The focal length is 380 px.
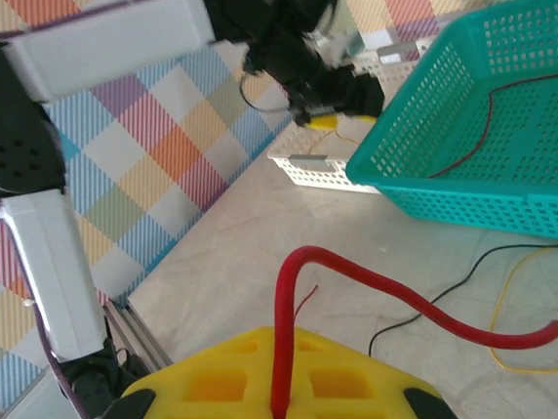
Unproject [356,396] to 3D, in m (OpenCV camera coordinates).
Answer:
(0.014, 0.034, 0.071)

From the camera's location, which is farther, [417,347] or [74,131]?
[74,131]

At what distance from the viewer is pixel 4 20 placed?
59.3 centimetres

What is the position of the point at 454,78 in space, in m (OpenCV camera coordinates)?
(0.258, -0.193, 0.562)

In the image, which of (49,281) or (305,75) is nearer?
(49,281)

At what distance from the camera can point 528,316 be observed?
341 millimetres

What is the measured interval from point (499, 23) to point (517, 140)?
181 millimetres

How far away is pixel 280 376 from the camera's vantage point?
0.066 meters

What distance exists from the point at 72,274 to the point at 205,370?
1.266 feet

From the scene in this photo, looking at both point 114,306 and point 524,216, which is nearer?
point 524,216

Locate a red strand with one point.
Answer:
(488,123)

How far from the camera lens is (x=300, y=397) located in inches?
2.44

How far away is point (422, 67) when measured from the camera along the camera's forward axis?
52.8 cm

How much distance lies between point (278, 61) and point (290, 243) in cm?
27.5

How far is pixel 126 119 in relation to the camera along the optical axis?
2.403 ft

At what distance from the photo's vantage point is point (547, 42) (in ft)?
1.681

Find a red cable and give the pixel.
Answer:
[282,338]

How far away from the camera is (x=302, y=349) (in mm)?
80

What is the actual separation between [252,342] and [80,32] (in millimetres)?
353
